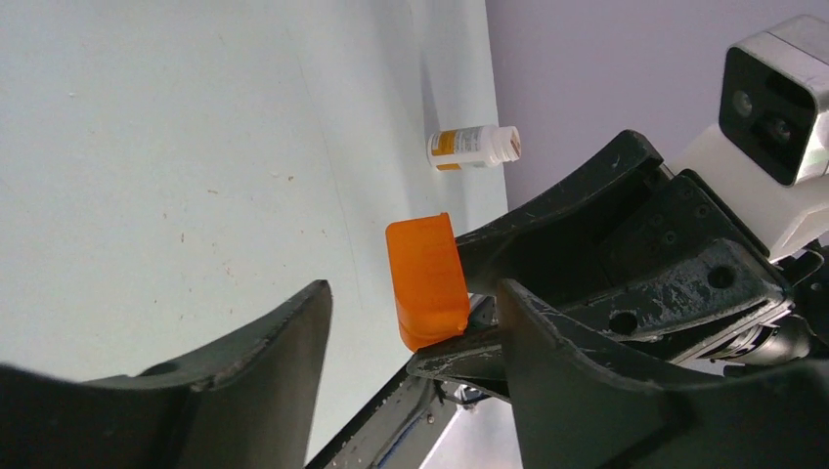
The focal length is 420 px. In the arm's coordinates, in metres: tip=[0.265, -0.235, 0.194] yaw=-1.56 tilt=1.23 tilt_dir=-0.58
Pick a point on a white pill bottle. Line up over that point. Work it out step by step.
White pill bottle: at (472, 146)
Going straight down, the gripper lands at: (412, 288)
Error right in the picture ≈ 0.323 m
Error up in the picture ≈ 0.133 m
Picture right, in the arm's axes = (cos(yaw), sin(yaw)) = (cos(-1.56), sin(-1.56)) = (0.011, -1.000)
Picture up, in the arm's axes = (-sin(yaw), cos(yaw)) = (1.000, 0.011)
Move = error right · picture right + error up · picture up = 0.323 · (0.011, -1.000) + 0.133 · (1.000, 0.011) = (0.137, -0.322) m
Target = tip + move = (0.265, -0.235) + (0.137, -0.322) = (0.402, -0.557) m
Distance to move = √(0.137² + (-0.322)²) = 0.350 m
Lined up before moving (within 0.02 m)? 0.350 ≥ 0.02, so no
